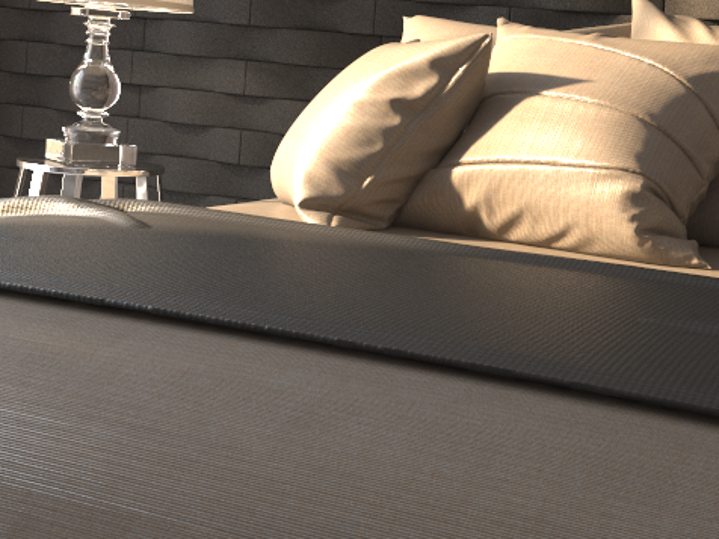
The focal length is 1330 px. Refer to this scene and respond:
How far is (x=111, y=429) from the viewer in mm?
1412

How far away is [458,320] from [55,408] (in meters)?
0.45

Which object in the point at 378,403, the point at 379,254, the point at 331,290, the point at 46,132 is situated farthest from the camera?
the point at 46,132

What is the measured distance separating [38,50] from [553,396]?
3.14 metres

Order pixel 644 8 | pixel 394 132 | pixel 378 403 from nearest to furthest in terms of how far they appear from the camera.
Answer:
pixel 378 403, pixel 394 132, pixel 644 8

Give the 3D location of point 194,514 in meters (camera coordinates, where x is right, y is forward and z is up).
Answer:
(-0.15, 1.32, -0.23)

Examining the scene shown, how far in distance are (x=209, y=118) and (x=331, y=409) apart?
2624mm

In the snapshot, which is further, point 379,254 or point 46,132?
point 46,132

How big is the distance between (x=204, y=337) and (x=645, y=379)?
51cm

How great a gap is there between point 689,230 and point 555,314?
0.95 m

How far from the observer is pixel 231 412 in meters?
1.39

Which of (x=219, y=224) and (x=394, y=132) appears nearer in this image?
(x=219, y=224)

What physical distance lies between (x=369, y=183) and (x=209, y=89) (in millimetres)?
1632

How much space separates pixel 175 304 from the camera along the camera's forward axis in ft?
5.34

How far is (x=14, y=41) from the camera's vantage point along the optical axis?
4.22 metres

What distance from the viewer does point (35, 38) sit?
166 inches

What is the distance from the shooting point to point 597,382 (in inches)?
53.9

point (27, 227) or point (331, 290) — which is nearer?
point (331, 290)

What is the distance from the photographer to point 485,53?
236 cm

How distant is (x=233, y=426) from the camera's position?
1.37m

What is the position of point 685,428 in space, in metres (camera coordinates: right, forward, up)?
(0.32, 1.31, -0.16)

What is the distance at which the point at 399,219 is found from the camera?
2476 mm

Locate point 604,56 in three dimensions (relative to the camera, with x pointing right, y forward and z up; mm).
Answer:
(447, 2376, 388)
